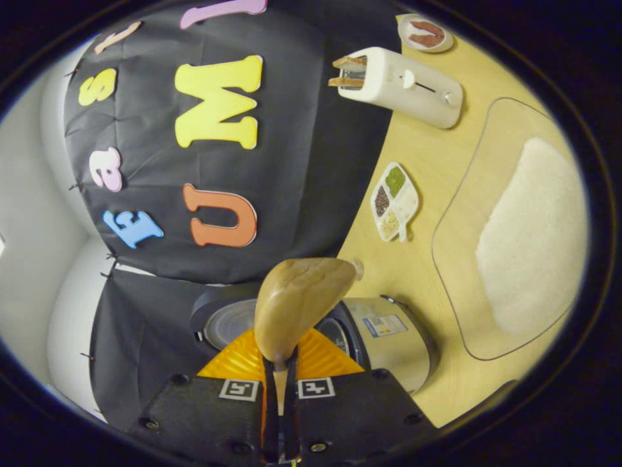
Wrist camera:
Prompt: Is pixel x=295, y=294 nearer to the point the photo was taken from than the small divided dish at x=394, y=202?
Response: yes

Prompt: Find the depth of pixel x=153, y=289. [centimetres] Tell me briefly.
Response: Depth: 89.0 cm.

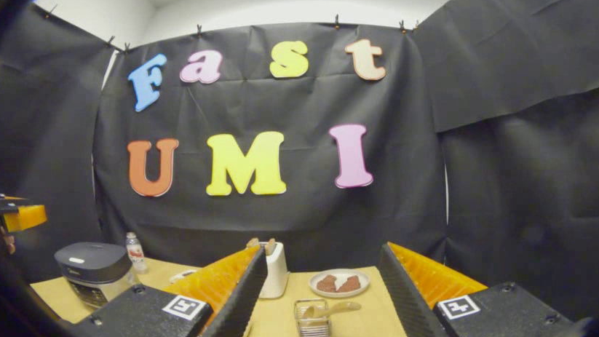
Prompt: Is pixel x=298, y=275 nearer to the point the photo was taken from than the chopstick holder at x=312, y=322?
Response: no

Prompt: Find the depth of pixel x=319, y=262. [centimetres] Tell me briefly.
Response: Depth: 97.0 cm.

